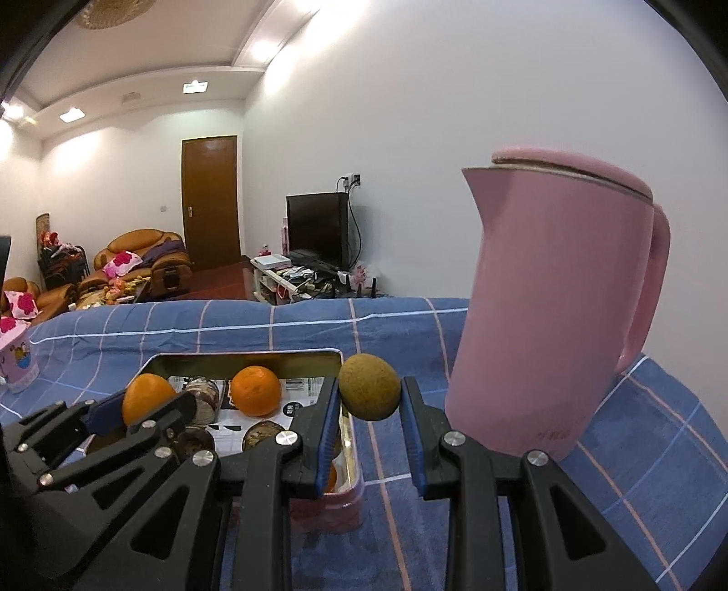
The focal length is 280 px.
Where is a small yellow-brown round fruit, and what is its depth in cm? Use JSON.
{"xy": [370, 393], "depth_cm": 10.7}
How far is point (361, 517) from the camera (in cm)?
13.3
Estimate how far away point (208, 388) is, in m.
0.212
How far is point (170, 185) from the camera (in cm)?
306.6
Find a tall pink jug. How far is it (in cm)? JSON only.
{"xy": [551, 309], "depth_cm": 12.6}
